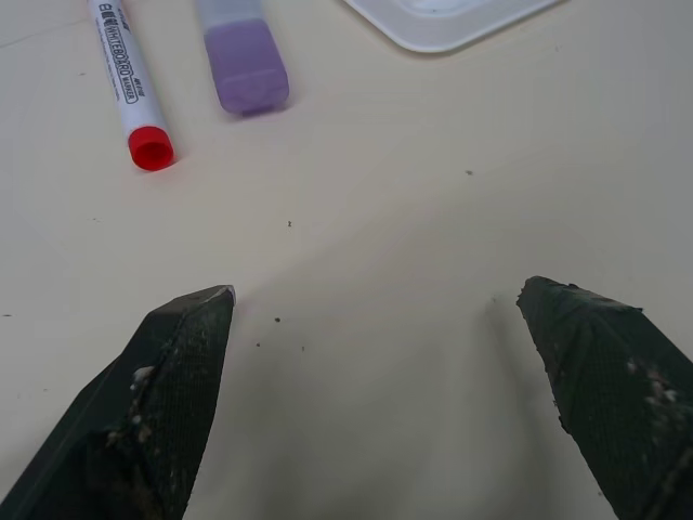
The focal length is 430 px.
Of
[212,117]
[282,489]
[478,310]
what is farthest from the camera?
[212,117]

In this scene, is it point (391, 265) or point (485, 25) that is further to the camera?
point (485, 25)

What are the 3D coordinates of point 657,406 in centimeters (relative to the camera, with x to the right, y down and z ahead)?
(4.4, 2.1, 6.0)

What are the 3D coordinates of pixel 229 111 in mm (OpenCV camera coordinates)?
(-43, -53, 153)

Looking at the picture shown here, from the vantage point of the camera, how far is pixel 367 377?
0.112 meters

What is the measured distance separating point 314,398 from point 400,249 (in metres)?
0.050

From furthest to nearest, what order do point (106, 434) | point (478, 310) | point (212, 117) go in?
point (212, 117) → point (478, 310) → point (106, 434)

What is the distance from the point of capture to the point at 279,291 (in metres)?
0.124

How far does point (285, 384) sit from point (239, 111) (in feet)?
0.323

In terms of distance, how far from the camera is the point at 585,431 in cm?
7.7

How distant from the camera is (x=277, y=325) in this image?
0.119m

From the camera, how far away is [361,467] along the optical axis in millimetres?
101

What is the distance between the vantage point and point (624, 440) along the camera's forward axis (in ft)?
0.219

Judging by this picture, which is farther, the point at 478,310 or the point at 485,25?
the point at 485,25

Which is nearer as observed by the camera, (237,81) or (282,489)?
(282,489)

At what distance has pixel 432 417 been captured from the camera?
10.8cm

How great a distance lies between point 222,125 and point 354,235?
69mm

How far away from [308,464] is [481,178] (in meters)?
0.101

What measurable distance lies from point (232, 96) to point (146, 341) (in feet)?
0.357

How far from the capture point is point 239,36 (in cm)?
15.8

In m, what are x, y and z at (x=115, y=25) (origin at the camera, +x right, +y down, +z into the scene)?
(-0.092, -0.093, 0.168)

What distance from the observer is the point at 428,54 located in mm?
171

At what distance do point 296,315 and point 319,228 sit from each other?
0.099 feet
